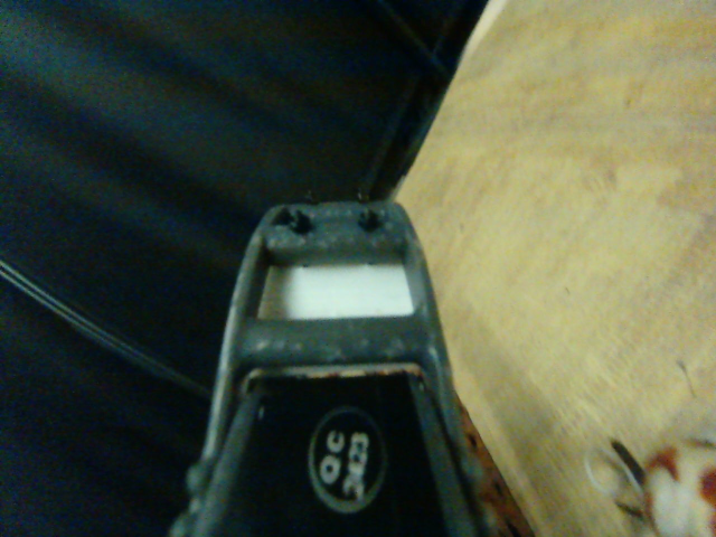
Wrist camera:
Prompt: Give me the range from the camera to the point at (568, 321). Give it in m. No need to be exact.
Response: ~0.19 meters.

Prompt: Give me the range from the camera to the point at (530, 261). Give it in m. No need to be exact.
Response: ~0.23 meters.

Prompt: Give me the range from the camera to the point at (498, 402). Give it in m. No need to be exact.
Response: ~0.21 meters.

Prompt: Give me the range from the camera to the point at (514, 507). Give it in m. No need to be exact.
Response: ~0.18 meters.

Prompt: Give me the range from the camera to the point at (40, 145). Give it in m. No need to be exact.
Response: ~0.48 meters.

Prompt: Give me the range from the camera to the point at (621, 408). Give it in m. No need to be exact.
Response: ~0.15 meters.

